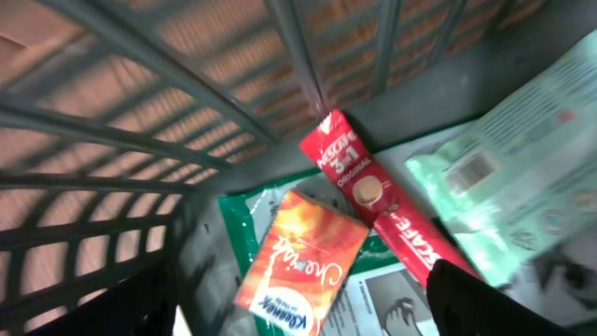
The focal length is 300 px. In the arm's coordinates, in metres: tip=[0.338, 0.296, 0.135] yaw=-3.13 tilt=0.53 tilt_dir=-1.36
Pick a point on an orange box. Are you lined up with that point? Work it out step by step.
Orange box: pixel (313, 241)
Going straight down, the gripper lands at: (314, 238)
Offset right in the image: about 0.000 m
Offset up in the image: about -0.002 m
Image right, in the arm's axes = (cos(yaw), sin(yaw)) = (cos(-3.13), sin(-3.13)) = (-1.000, -0.012)
Image up, in the arm's axes = (-sin(yaw), cos(yaw)) = (0.012, -1.000)
Move = offset right * image right + offset up * image up = 0.000 * (-1.000, -0.012) + (-0.002) * (0.012, -1.000) = (0.000, 0.002) m
Goal = tip + move = (0.338, 0.296) + (0.000, 0.002) = (0.338, 0.298) m
Distance to move = sqrt(0.000^2 + 0.002^2) = 0.002 m
Lined up (within 0.02 m)? 0.002 < 0.02, so yes
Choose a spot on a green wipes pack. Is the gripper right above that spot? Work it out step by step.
Green wipes pack: pixel (506, 178)
Going straight down, the gripper lands at: (314, 238)
Offset right in the image: about 0.107 m
Offset up in the image: about 0.034 m
Image right, in the arm's axes = (cos(yaw), sin(yaw)) = (cos(-3.13), sin(-3.13)) = (-1.000, -0.012)
Image up, in the arm's axes = (-sin(yaw), cos(yaw)) = (0.012, -1.000)
Move = offset right * image right + offset up * image up = 0.107 * (-1.000, -0.012) + 0.034 * (0.012, -1.000) = (-0.107, -0.035) m
Goal = tip + move = (0.338, 0.296) + (-0.107, -0.035) = (0.231, 0.261) m
Distance to move = sqrt((-0.107)^2 + (-0.035)^2) = 0.113 m
Lined up (within 0.02 m)? 0.113 >= 0.02, so no
